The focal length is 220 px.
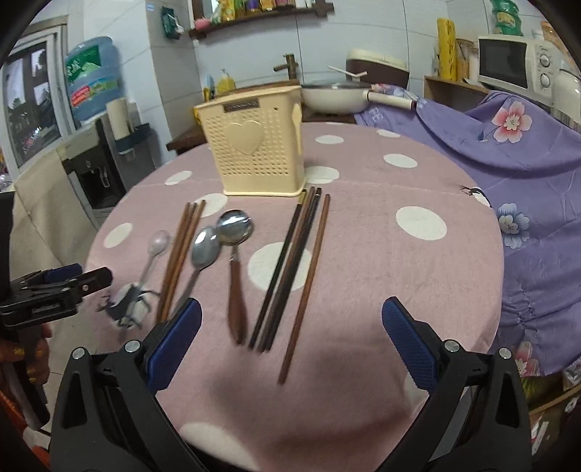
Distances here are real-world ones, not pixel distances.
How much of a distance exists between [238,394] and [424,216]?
0.957 feet

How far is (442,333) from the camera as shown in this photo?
144 mm

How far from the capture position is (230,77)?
3.274ft

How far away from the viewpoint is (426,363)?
0.06m

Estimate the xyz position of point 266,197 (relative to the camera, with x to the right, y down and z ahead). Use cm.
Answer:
(-3.6, -5.6, 33.7)

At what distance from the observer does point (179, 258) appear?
0.26 meters

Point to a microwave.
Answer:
(516, 65)

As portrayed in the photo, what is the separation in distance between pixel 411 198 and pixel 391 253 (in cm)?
12.4

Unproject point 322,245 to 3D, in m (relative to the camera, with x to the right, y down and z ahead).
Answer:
(0.036, 0.012, 0.246)

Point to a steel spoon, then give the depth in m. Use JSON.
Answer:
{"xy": [205, 251], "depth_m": 0.241}

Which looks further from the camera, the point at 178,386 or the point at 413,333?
the point at 178,386

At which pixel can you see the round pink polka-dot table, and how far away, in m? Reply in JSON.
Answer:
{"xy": [399, 189], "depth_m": 0.316}

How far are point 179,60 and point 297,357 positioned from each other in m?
1.31

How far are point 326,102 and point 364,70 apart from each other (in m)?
0.31

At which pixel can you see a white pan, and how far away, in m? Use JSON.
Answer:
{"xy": [334, 96], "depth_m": 0.672}

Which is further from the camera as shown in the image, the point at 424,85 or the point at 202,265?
the point at 424,85

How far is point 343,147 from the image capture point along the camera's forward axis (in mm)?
467

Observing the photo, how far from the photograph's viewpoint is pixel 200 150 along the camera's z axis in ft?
1.99

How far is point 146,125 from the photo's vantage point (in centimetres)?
75.0

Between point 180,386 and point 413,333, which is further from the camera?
point 180,386

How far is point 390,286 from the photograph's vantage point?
0.19 meters

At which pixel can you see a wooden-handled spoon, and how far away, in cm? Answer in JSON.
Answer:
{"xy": [236, 269], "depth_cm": 22.9}

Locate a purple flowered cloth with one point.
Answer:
(527,153)
